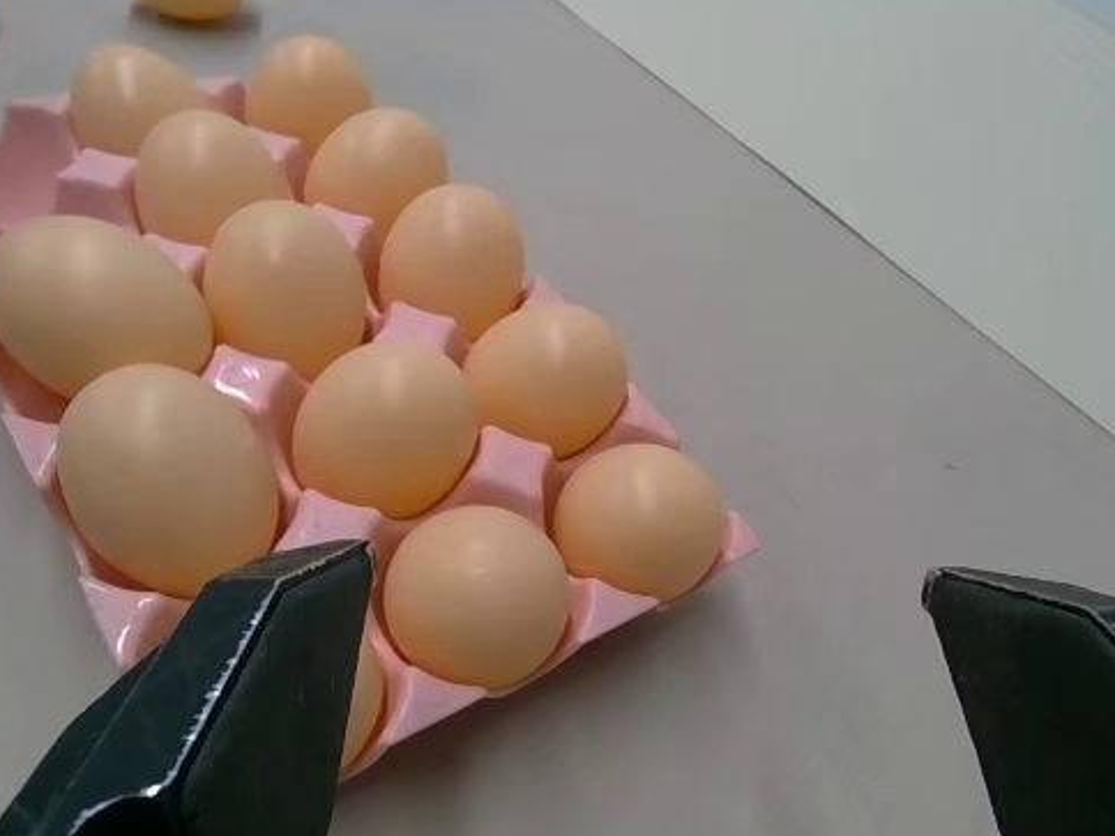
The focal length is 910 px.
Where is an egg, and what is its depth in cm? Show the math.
Pixel: (169, 487)
Opposite edges: (77, 525), (249, 426)
Apparent size = sqrt((249 - 77)^2 + (525 - 426)^2) = 198 px
Real size ≈ 3.8 cm
Depth = focal length * real size / apparent size = 910 * 3.8 / 198 = 17.5 cm
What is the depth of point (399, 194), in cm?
26.4
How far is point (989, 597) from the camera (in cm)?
8.9
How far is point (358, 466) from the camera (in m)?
0.197
